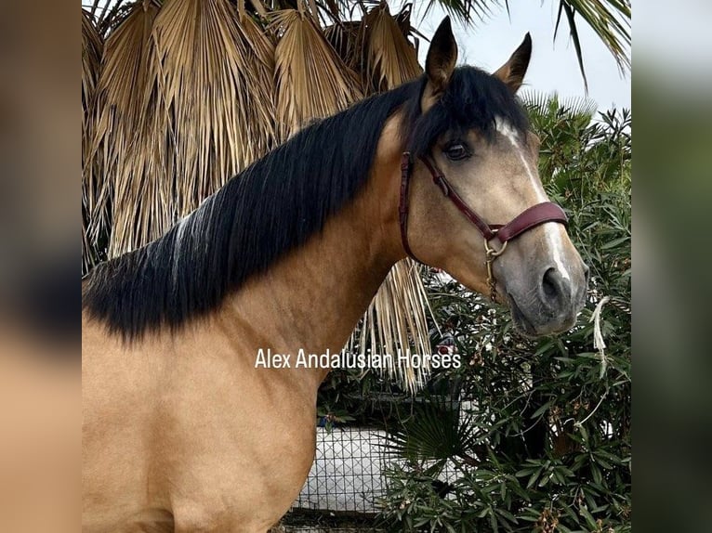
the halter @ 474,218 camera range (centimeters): 108.2
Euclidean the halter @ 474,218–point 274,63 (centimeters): 67.5
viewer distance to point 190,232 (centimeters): 119.3
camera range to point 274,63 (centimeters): 154.0
